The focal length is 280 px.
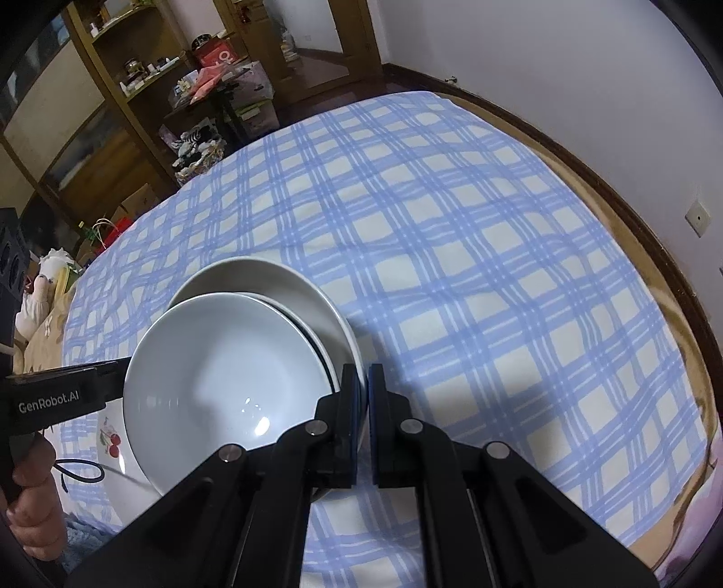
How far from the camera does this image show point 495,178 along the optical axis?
0.254 meters

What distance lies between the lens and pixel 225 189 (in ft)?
1.167

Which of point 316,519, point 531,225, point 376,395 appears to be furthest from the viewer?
point 531,225

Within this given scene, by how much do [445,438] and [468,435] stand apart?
103 mm

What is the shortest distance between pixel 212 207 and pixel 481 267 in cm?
35.5

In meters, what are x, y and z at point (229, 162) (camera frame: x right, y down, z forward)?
(-0.220, -0.232, 0.392)

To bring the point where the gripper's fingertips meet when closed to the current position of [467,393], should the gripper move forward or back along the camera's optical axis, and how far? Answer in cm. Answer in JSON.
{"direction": "forward", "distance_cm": 3.5}

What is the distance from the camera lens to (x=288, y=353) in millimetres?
126

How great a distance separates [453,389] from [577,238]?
202 millimetres

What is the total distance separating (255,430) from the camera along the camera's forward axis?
130 millimetres

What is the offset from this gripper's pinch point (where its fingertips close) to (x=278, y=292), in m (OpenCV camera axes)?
(-0.044, -0.041, 0.015)

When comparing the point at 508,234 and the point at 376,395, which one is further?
the point at 508,234

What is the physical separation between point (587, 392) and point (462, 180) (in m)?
0.229

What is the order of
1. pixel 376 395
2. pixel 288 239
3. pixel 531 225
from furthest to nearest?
pixel 288 239, pixel 531 225, pixel 376 395

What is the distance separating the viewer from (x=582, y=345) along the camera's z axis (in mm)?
161

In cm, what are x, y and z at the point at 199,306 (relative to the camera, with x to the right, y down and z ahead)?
(-8.1, 0.3, 12.5)

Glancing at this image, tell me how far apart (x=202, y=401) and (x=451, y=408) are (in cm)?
14.9

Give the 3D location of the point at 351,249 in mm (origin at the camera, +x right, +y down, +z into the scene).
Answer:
(-8, -43, 237)

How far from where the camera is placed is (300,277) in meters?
0.131

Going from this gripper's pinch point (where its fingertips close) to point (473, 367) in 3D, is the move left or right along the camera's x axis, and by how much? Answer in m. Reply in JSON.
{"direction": "right", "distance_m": 0.074}

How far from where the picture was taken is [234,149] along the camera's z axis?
1.253 m

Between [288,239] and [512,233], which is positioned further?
[288,239]

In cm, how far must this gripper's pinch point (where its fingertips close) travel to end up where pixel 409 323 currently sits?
7.7

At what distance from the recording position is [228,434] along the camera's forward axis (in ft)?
0.420

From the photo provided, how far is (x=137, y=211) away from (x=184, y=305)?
125.3 cm

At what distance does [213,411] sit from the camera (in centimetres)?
13.0

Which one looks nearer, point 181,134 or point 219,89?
point 219,89
